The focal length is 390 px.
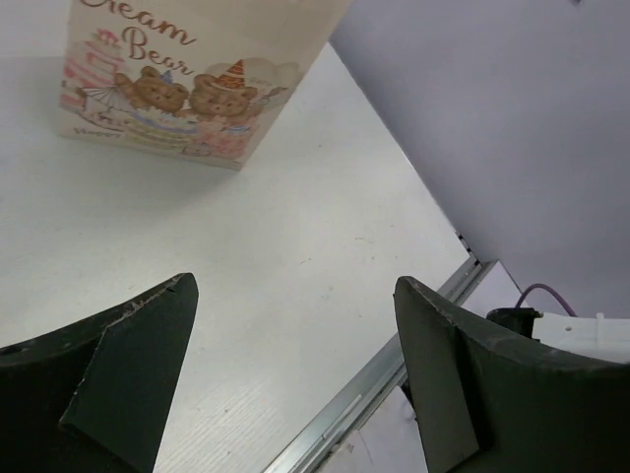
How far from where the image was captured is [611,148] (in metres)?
0.583

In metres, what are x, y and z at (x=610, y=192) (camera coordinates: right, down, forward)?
(0.481, -0.075, 0.606)

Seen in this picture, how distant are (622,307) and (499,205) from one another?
10.44 inches

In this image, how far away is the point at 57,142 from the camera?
0.399m

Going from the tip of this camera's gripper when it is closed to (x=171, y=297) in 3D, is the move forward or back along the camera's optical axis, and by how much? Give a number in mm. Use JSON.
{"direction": "back", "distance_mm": 25}

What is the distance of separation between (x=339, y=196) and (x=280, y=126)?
13.9 centimetres

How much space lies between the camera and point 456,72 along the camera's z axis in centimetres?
68.0

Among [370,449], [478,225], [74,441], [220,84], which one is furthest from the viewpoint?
[478,225]

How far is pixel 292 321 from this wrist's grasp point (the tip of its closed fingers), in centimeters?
32.9

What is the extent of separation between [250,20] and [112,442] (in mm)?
299

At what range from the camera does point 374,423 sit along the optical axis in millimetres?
471

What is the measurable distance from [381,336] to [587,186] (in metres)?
0.425

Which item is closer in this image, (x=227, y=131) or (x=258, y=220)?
(x=227, y=131)

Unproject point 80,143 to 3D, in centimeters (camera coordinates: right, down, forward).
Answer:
(-24.4, -10.4, 41.2)

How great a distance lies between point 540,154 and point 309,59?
49.6cm

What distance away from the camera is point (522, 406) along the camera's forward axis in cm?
6.0

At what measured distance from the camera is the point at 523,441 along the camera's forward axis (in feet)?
0.209

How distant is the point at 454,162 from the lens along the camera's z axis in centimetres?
74.4

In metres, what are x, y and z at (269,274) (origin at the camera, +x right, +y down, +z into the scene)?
(-0.047, 0.042, 0.476)

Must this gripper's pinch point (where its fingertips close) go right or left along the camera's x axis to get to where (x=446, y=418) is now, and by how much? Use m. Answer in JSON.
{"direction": "right", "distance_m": 0.039}

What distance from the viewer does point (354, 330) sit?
1.682 feet

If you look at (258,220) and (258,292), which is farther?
(258,220)

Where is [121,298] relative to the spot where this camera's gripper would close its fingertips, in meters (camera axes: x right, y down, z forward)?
(-0.175, 0.040, 0.225)

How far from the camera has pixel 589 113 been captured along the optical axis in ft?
1.916

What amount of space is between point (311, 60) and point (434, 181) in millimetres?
508

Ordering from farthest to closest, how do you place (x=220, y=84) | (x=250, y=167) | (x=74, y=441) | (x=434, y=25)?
1. (x=434, y=25)
2. (x=250, y=167)
3. (x=220, y=84)
4. (x=74, y=441)
